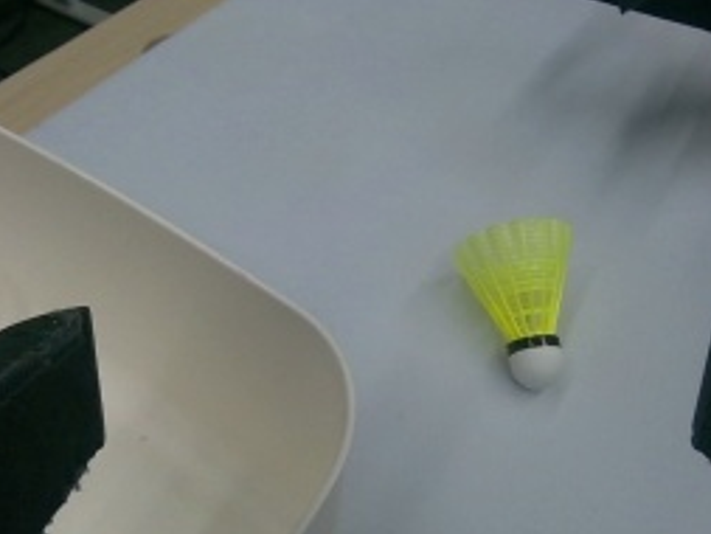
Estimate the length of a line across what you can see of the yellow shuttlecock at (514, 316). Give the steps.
Real size ≈ 7.9 cm
Edge pixels: (514, 220), (514, 378)
Size in pixels = 378 - 220 = 158 px
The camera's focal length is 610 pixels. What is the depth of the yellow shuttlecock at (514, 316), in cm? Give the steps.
Distance = focal length × real size / size in pixels = 610 × 7.9 / 158 = 30.5 cm
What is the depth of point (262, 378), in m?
0.21
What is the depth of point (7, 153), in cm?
21.0
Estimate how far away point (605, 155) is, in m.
0.43
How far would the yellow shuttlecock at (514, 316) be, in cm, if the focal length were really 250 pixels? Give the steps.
Distance = focal length × real size / size in pixels = 250 × 7.9 / 158 = 12.5 cm
